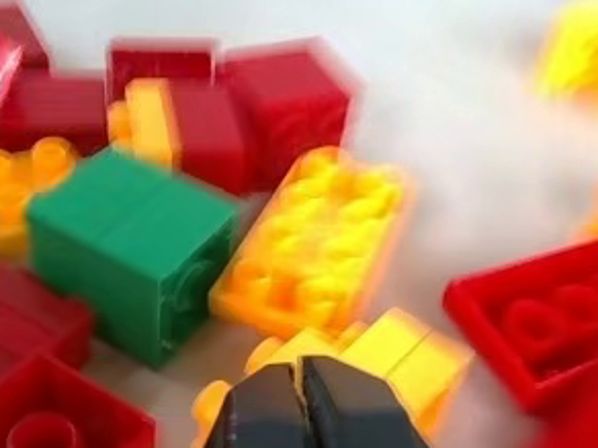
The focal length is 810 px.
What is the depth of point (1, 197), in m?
0.192
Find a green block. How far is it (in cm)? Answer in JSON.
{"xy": [134, 250], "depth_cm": 16.3}
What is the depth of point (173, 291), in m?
0.166
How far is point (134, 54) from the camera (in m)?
0.220
